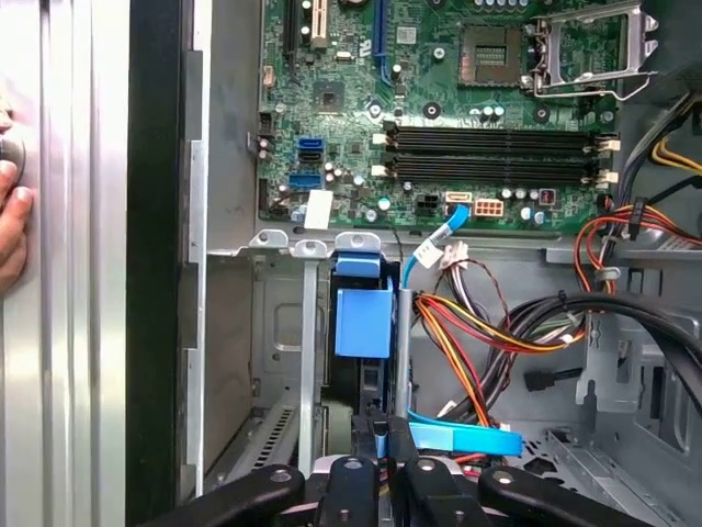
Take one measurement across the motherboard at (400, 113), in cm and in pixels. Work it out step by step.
Physical size ≈ 24.5 cm
Edges: (259, 110), (616, 118)
Size in pixels = √((616 - 259)² + (118 - 110)²) = 357 px
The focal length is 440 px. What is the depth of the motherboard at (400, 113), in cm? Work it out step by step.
Depth = focal length × physical size / size in pixels = 440 × 24.5 / 357 = 30.2 cm
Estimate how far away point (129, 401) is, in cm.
15.6
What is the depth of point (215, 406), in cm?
23.6
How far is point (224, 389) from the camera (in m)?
0.253
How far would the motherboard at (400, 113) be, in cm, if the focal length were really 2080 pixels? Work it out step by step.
Depth = focal length × physical size / size in pixels = 2080 × 24.5 / 357 = 142.7 cm
